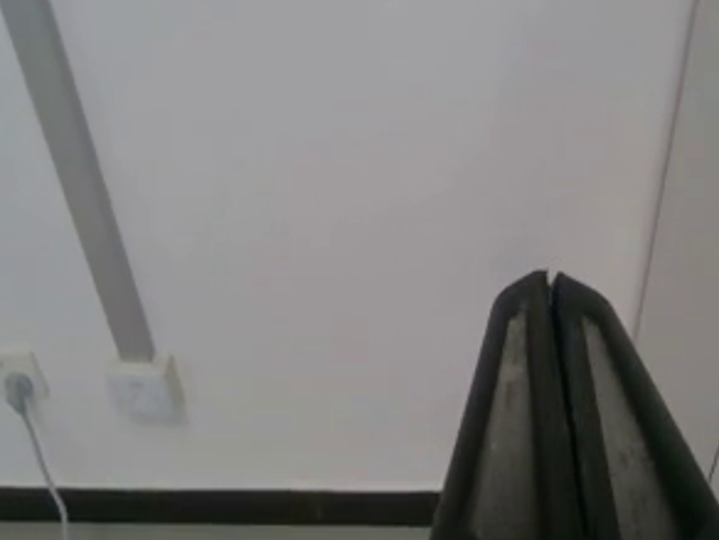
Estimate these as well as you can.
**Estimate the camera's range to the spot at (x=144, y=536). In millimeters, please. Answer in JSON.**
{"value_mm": 1129}

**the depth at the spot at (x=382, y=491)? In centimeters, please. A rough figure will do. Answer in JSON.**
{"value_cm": 107}

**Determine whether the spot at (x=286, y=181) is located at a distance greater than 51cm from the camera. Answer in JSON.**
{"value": true}

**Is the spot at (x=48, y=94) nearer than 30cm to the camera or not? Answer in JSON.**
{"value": false}

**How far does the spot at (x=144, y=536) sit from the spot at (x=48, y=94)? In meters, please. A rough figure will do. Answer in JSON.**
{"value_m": 0.63}

